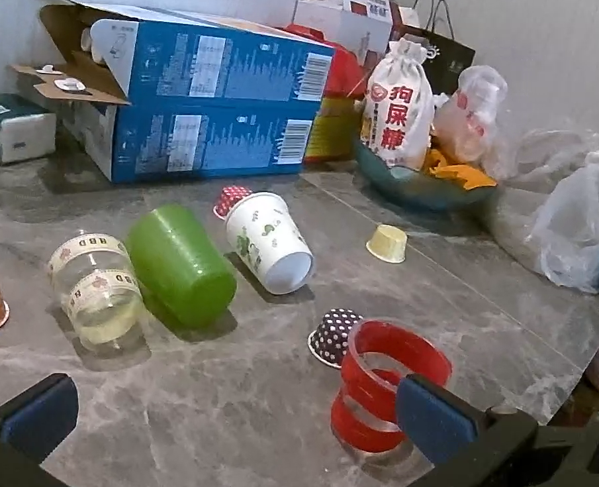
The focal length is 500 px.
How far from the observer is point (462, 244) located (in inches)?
26.14

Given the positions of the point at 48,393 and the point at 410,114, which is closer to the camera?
the point at 48,393

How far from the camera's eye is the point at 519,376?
16.79 inches

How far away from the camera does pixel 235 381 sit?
0.335 m

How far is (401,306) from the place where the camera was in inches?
18.98

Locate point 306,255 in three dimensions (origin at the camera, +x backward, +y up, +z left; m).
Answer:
(-0.430, -0.010, -0.006)

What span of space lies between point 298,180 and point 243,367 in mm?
409

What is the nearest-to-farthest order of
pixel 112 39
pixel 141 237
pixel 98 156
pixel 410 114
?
pixel 141 237
pixel 112 39
pixel 98 156
pixel 410 114

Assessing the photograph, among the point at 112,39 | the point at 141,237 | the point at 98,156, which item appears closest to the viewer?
the point at 141,237

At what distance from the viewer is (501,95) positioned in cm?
64.0

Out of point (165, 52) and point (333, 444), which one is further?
point (165, 52)

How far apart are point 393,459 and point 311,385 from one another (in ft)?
0.270

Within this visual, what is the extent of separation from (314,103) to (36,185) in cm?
39.5

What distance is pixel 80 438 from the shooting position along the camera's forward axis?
0.834 ft

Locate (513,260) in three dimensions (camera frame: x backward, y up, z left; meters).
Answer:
(-0.667, -0.021, -0.310)

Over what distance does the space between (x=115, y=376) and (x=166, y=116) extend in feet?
1.129

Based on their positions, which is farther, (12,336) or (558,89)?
(558,89)

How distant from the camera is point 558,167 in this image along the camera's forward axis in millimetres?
722

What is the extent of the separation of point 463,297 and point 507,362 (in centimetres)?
10.9

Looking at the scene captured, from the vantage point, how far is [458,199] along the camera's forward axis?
0.668 m

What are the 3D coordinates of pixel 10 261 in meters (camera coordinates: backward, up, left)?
(-0.378, -0.014, 0.251)

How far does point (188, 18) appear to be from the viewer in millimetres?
643
